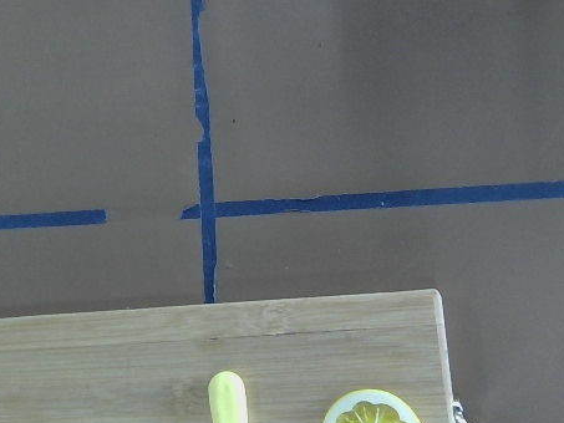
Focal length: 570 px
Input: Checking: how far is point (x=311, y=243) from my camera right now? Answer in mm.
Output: approximately 368 millimeters
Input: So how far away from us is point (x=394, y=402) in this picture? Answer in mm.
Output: approximately 336 millimeters
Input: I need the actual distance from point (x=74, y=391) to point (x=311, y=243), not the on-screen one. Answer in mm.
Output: approximately 184 millimeters
